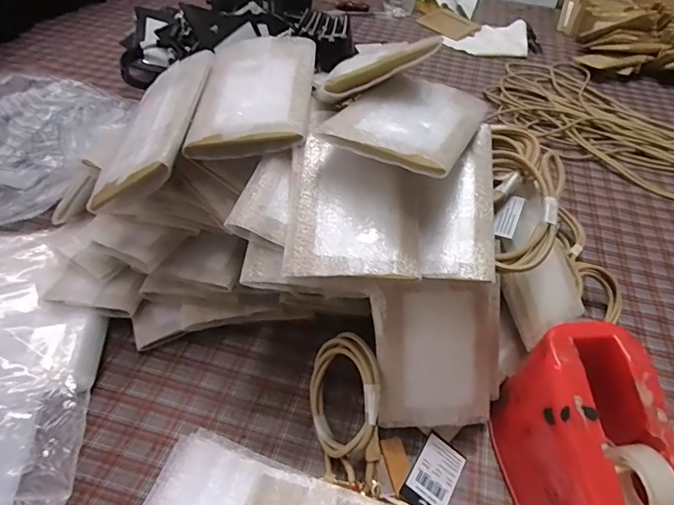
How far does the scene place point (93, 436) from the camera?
1.041 ft

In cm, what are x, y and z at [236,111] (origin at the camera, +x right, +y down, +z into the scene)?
(-6.3, -8.9, 28.8)

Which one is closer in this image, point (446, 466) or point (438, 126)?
point (438, 126)

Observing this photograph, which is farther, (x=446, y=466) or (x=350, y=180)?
(x=446, y=466)

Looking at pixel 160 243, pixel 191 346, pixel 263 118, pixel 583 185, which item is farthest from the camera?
pixel 583 185

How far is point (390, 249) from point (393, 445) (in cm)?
15.4

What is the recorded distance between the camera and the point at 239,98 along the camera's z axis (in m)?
0.295

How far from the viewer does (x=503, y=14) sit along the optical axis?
92.8 cm

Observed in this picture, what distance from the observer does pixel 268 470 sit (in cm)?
27.7

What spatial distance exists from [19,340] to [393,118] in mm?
302

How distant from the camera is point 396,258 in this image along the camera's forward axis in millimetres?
248

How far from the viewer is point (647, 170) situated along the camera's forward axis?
57.1 centimetres

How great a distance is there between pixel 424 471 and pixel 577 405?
113 mm

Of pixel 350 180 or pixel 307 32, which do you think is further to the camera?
pixel 307 32

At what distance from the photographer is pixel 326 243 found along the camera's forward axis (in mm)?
246

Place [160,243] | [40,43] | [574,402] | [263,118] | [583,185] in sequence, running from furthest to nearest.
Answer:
1. [40,43]
2. [583,185]
3. [160,243]
4. [263,118]
5. [574,402]

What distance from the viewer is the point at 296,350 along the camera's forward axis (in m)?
0.375

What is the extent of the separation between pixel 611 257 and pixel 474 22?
2.101 ft

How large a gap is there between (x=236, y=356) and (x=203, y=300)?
5.1cm

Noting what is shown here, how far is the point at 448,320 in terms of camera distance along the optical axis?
11.40 inches

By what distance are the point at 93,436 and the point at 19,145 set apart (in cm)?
34.5

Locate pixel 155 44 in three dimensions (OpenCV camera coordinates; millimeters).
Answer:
(-247, -284, 629)

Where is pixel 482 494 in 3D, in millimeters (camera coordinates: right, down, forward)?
(98, 163, 297)
